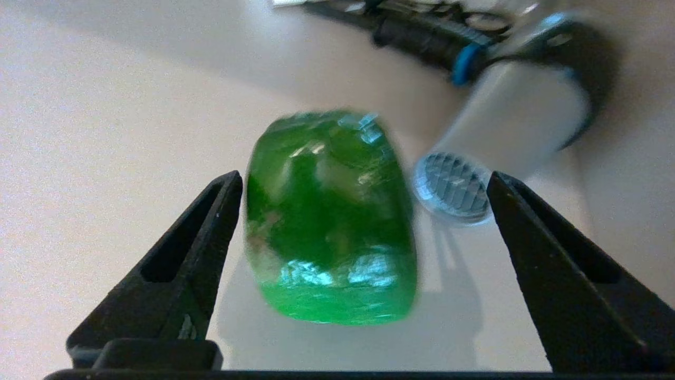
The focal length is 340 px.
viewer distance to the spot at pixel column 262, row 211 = 0.115 meters.
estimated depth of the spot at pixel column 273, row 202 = 0.113 meters.
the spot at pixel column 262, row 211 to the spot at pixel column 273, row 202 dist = 0.005 meters.
